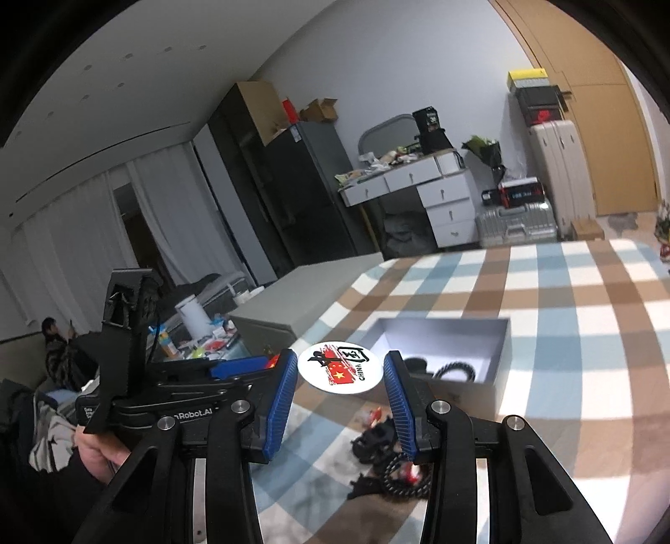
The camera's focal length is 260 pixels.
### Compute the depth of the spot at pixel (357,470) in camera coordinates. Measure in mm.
216 millimetres

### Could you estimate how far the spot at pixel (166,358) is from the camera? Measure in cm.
108.2 centimetres

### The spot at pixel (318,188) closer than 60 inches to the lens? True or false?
false

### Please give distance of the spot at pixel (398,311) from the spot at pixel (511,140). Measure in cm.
184.8 centimetres

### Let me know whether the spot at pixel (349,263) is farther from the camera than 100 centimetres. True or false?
false

